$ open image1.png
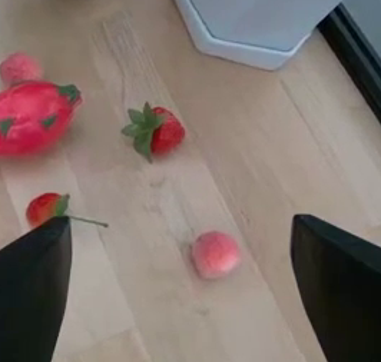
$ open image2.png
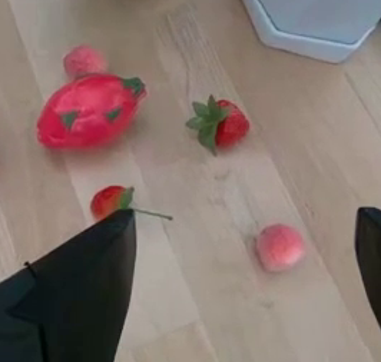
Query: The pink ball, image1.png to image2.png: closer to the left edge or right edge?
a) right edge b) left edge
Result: a
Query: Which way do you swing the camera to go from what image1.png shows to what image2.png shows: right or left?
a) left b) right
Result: a
